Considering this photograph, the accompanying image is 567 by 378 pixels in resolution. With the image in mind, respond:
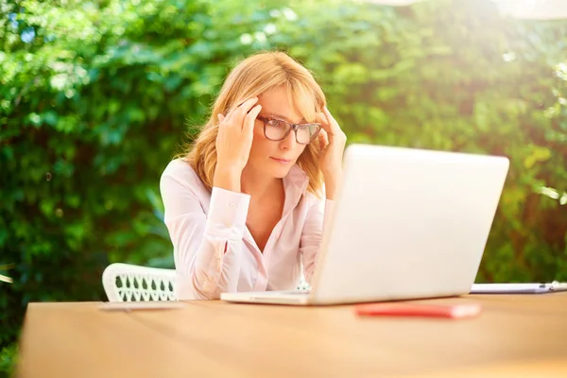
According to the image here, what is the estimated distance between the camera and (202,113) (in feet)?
13.2

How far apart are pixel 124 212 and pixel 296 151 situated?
2.13 metres

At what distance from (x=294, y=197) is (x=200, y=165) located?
1.03ft

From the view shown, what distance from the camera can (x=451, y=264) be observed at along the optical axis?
5.35 ft

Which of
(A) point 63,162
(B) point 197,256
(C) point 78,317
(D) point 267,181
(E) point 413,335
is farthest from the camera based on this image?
(A) point 63,162

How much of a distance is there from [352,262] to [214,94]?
9.02 ft

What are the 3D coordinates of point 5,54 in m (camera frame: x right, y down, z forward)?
(-1.49, -0.72, 4.09)

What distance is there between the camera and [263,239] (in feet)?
7.90

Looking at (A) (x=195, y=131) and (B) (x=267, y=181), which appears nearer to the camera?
(B) (x=267, y=181)

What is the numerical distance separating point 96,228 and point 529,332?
3368mm

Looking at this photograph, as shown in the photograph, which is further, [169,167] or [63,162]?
[63,162]

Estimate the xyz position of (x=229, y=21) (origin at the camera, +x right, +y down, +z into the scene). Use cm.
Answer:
(-30, -92, 418)

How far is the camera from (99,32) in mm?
4168

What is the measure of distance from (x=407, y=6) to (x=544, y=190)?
1262 mm

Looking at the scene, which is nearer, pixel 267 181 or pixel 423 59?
pixel 267 181

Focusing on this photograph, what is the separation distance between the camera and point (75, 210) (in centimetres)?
415

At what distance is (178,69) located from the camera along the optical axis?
13.4 feet

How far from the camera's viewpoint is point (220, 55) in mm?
4188

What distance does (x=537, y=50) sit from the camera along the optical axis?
4.21 m

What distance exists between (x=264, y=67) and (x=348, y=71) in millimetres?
1888

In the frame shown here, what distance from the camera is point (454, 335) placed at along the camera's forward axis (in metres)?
1.04

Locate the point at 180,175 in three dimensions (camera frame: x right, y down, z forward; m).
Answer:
(-0.31, -0.04, 2.27)

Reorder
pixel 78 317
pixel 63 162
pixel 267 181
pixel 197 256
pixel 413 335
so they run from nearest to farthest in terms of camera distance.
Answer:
pixel 413 335
pixel 78 317
pixel 197 256
pixel 267 181
pixel 63 162
